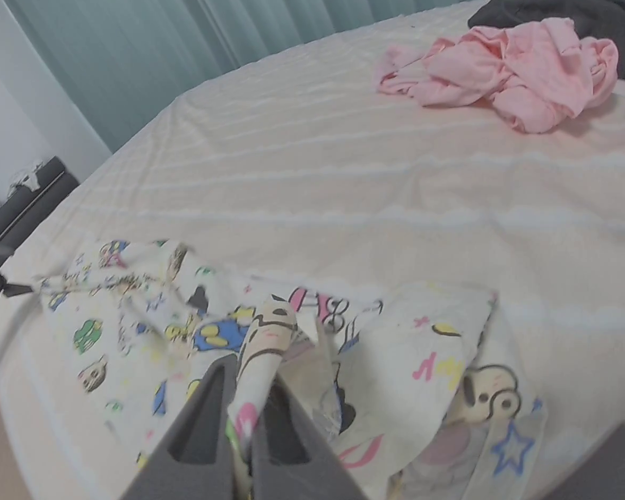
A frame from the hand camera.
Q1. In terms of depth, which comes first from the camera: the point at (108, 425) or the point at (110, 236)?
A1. point at (108, 425)

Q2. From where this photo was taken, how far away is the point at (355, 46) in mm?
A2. 680

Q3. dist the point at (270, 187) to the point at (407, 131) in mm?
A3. 188

